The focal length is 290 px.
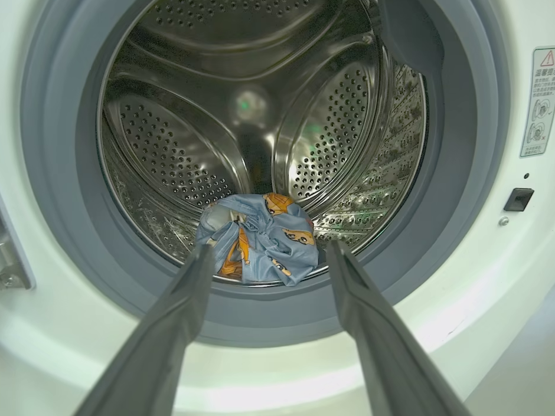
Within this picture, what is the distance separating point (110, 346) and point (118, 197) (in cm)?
13.0

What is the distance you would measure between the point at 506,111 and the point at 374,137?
33.3 cm

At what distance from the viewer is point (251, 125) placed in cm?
50.1

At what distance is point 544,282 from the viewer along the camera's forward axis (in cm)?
28.6

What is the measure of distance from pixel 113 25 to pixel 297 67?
1.213 feet

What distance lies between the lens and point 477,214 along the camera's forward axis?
0.810 ft

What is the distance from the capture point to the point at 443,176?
0.835 ft

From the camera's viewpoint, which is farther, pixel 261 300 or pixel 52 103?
pixel 261 300

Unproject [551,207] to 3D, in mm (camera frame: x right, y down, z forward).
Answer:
(237, 0, 242)

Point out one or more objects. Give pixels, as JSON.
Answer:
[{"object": "steel drum", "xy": [185, 153]}]

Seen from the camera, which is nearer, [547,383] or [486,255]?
[486,255]

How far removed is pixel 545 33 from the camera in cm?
17.3

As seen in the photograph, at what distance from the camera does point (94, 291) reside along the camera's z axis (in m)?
0.215

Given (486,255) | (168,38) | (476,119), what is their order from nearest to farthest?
(476,119) < (486,255) < (168,38)

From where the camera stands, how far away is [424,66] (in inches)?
8.68

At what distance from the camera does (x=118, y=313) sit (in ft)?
0.760

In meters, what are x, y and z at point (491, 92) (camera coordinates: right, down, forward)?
(0.143, -0.077, 0.186)

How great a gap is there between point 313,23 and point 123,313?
17.85 inches
